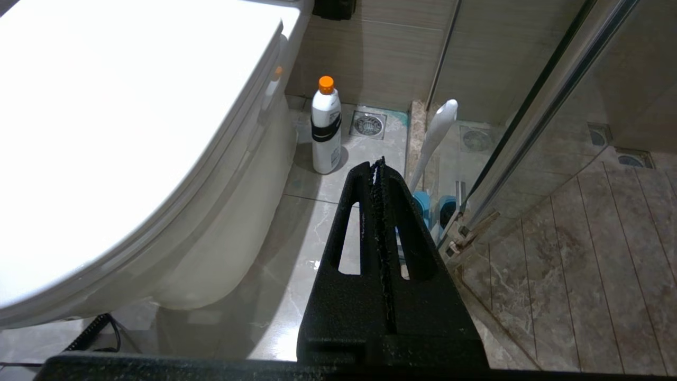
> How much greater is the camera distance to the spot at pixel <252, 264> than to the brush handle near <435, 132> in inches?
Roughly 10.9 inches
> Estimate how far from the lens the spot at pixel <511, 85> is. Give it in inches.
Roughly 13.4 inches
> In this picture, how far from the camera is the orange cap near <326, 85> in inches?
Roughly 26.0 inches
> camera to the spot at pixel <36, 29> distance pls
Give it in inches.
Roughly 18.7 inches
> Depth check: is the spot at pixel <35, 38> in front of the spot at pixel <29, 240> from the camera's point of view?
No
